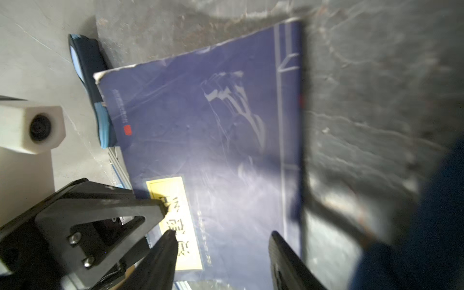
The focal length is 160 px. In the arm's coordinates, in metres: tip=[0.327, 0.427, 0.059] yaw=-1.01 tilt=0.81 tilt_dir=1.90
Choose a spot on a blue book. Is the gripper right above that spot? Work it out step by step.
Blue book: at (226, 126)
Spot straight below the gripper: (252, 211)
Error right in the picture ~ -0.020 m
Error up in the picture ~ 0.055 m
Picture right, in the arm's axes = (cos(yaw), sin(yaw)) = (cos(-1.01), sin(-1.01)) = (0.532, -0.847)
Picture up, in the arm's axes = (-sin(yaw), cos(yaw)) = (0.847, 0.532)
Move = error right * picture right + error up * picture up = -0.020 * (0.532, -0.847) + 0.055 * (0.847, 0.532) = (0.036, 0.046) m
Goal = tip + move = (0.327, 0.427) + (0.036, 0.046) = (0.363, 0.473) m
Distance to move = sqrt(0.036**2 + 0.046**2) = 0.058 m
Lined up (within 0.02 m)? 0.058 >= 0.02, so no
